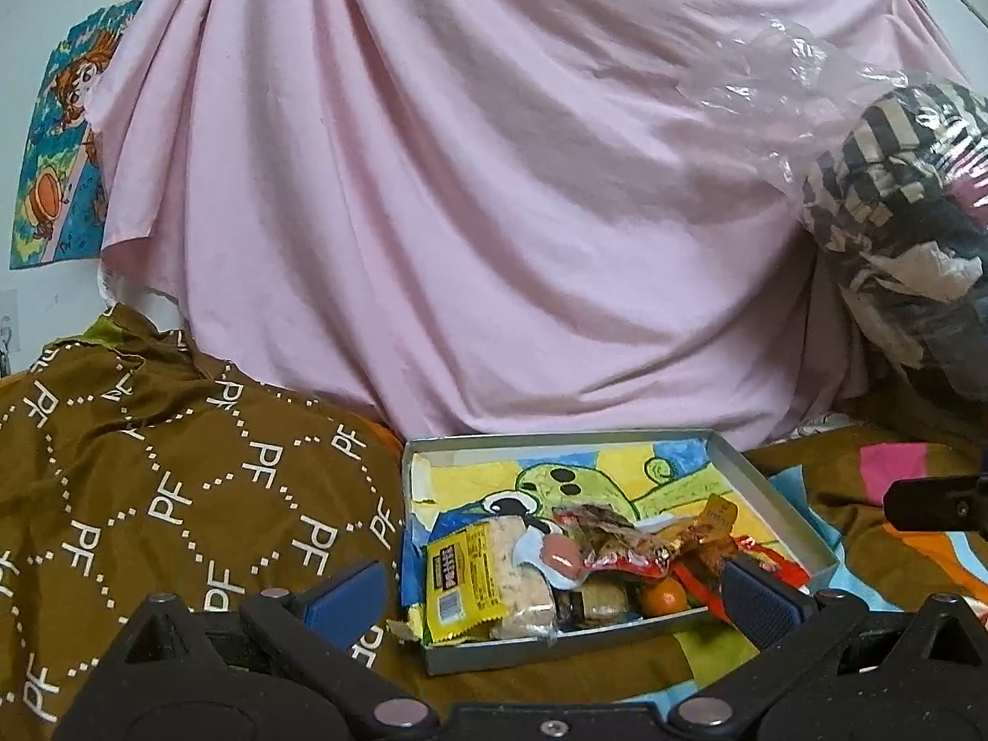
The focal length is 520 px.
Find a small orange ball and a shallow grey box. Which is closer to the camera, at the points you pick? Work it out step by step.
Small orange ball: at (664, 595), depth ≈ 35.8 cm
Shallow grey box: at (782, 508), depth ≈ 47.1 cm
Compare the depths: 35.8 < 47.1
Answer: small orange ball
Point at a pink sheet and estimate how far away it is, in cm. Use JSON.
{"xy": [480, 203], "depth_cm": 48.4}
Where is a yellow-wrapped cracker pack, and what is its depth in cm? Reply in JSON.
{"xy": [473, 578], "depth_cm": 32.8}
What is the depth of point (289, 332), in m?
0.450
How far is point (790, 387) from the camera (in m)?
0.623
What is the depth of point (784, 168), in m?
0.534
